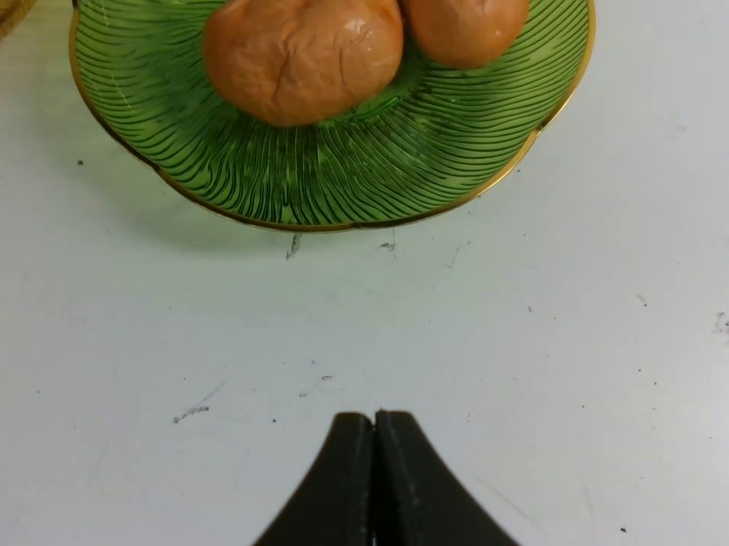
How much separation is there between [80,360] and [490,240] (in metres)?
0.200

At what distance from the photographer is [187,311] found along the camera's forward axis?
322 millimetres

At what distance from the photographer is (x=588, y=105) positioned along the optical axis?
14.04 inches

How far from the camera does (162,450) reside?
0.304 meters

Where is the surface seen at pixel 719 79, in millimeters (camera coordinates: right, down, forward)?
(183, -100, 362)

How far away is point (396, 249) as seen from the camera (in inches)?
13.09

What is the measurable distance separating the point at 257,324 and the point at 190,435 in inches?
2.28

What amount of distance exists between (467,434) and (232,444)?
0.105 m

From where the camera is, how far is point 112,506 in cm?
29.6

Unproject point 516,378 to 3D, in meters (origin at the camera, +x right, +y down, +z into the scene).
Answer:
(0.070, 0.049, 0.316)

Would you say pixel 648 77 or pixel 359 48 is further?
pixel 648 77

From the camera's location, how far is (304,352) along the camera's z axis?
1.042 ft

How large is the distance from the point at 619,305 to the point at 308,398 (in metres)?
0.152

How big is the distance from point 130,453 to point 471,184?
0.193m

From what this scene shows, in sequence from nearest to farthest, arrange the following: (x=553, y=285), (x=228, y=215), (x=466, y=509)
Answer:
(x=466, y=509)
(x=228, y=215)
(x=553, y=285)

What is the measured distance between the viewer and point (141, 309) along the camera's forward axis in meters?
0.322

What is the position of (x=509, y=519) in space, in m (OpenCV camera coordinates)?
(0.063, 0.107, 0.298)

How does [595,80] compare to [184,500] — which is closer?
[184,500]

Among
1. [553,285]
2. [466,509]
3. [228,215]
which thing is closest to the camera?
[466,509]

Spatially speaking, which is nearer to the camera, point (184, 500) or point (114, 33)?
point (184, 500)

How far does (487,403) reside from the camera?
312 millimetres

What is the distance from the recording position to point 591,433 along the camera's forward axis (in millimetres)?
310

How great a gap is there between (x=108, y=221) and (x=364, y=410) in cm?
15.4
